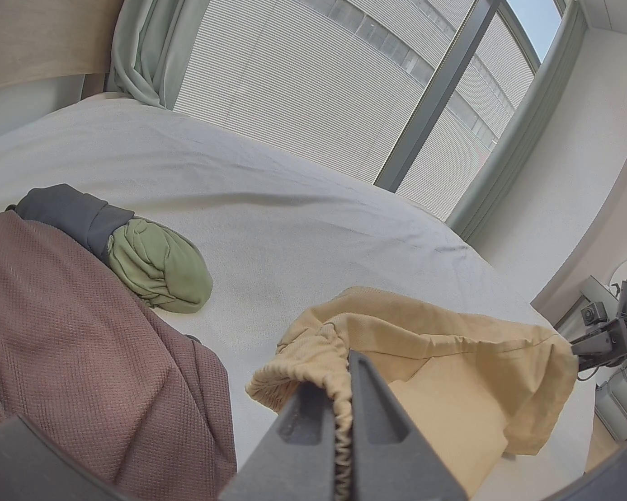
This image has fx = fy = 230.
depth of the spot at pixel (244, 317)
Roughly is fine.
Approximately 27cm.
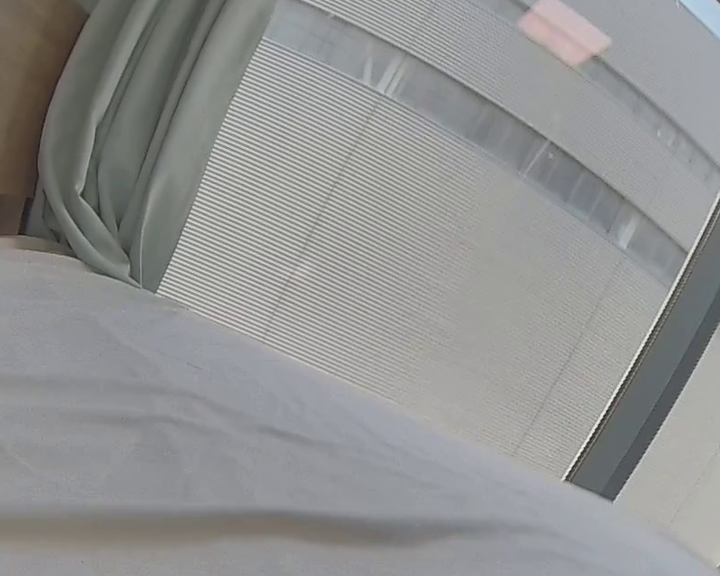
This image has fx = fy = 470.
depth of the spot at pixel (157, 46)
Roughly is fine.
Approximately 86cm.
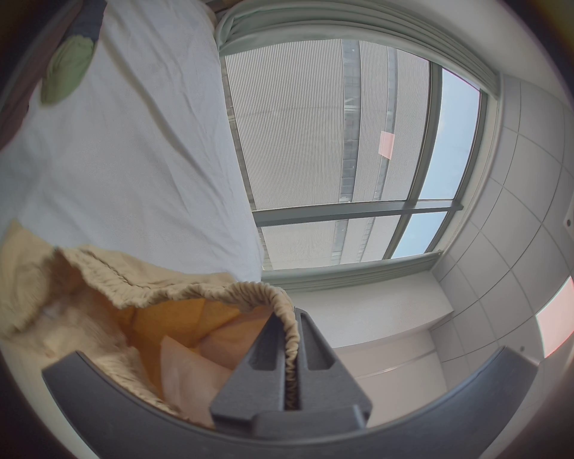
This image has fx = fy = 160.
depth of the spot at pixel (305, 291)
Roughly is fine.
Approximately 196cm.
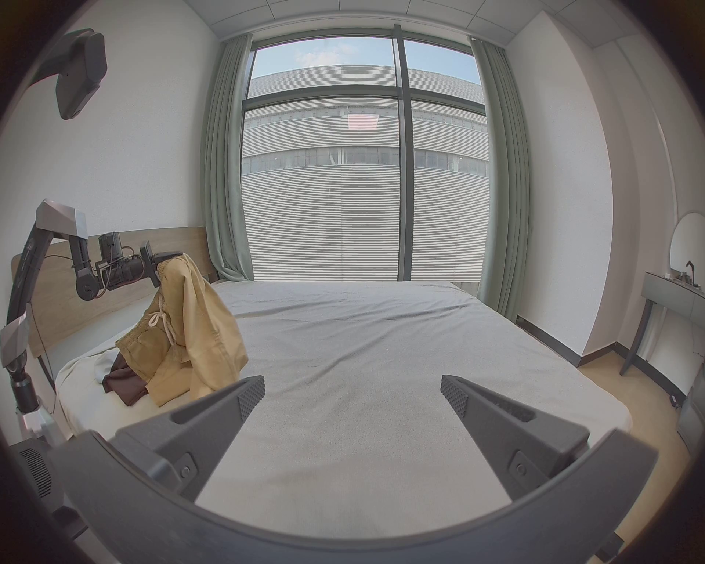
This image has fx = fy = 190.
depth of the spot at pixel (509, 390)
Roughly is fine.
Approximately 37cm.
